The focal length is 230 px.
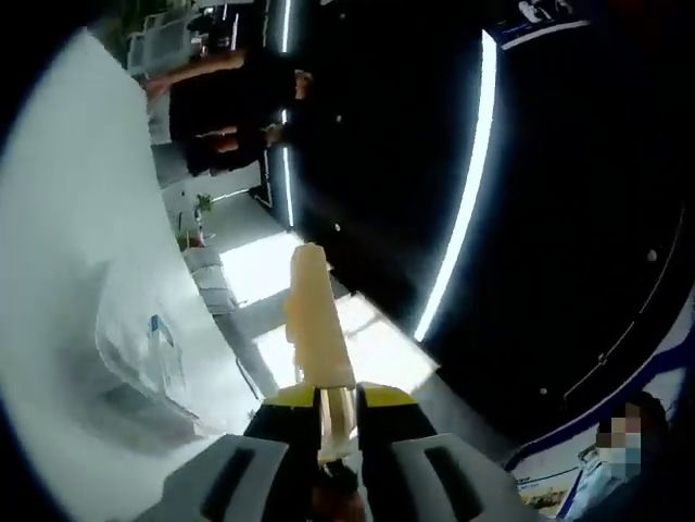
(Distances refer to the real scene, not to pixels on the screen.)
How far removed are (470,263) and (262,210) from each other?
18.657ft

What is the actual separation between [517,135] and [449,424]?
2.908 m

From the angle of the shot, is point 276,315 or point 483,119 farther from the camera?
point 276,315

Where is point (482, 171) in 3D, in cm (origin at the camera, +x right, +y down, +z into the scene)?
(94.1, -70.5, 123.5)

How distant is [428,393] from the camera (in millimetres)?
2353

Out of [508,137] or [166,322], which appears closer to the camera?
[166,322]

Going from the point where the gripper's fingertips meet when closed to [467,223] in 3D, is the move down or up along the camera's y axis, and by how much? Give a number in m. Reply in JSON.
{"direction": "up", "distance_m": 0.443}

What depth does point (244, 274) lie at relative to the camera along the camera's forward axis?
401.3 centimetres

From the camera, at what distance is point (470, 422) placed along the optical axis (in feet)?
6.429

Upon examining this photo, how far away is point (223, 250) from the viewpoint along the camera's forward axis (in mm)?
4597

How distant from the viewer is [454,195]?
6.430ft

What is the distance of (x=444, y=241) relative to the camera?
2.301m

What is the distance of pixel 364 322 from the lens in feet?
10.690

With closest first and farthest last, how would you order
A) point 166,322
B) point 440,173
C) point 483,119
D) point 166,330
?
point 166,330 < point 166,322 < point 483,119 < point 440,173

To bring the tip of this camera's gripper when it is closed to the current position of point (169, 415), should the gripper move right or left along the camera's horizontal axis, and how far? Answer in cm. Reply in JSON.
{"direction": "left", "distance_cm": 19.7}

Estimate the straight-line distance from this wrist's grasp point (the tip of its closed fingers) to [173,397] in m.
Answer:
0.195

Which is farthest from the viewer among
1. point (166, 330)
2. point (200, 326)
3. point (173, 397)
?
point (200, 326)

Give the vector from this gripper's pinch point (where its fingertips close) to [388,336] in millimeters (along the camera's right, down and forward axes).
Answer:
(611, 792, 2930)

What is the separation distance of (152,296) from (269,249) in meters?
4.539

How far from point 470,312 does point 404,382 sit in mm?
1135

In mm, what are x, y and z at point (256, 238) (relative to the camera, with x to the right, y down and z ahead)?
(-2009, -843, 4991)

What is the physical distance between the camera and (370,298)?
364.0cm

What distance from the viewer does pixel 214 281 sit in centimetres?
276.6

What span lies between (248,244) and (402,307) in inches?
141.08

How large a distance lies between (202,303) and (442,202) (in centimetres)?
224.0

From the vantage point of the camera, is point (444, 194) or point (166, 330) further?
point (444, 194)

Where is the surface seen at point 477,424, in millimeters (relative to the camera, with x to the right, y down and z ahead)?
(1547, 1729, 1915)
